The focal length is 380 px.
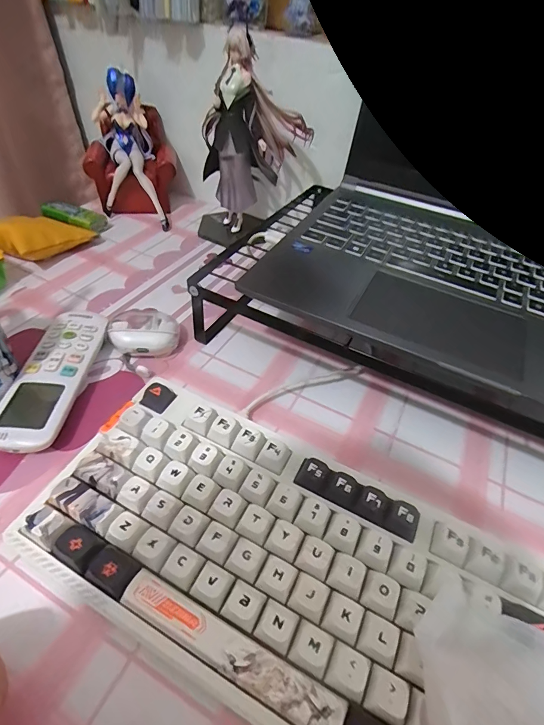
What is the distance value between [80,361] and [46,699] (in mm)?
211

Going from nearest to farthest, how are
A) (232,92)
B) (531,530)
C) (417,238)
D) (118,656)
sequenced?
(118,656) < (531,530) < (417,238) < (232,92)

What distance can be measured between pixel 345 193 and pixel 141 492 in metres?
0.360

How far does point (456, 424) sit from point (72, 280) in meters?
0.420

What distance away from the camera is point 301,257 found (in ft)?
1.044

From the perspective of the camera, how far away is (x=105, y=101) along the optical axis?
17.89 inches

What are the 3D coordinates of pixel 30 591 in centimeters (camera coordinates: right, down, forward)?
(-13.5, 12.8, 20.9)

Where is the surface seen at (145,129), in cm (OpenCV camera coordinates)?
(-17.0, -31.2, 50.2)

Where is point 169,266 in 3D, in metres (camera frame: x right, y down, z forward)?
(-0.124, -0.116, 0.453)

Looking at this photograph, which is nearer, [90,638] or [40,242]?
[90,638]

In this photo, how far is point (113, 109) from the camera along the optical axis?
0.463 m

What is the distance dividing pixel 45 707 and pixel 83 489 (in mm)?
98

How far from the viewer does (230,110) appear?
0.401 metres

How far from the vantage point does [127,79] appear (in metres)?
0.436

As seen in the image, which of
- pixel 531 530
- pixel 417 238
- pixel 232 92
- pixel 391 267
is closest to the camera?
pixel 531 530

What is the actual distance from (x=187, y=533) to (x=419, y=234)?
1.066ft

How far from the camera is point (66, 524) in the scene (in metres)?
0.208

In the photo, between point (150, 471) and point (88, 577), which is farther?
point (150, 471)

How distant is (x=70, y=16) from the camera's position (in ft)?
1.603

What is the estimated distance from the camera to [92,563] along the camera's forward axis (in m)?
0.196

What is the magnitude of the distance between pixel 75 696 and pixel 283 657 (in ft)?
0.333

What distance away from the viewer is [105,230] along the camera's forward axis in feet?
1.602

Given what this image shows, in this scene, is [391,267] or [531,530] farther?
[391,267]
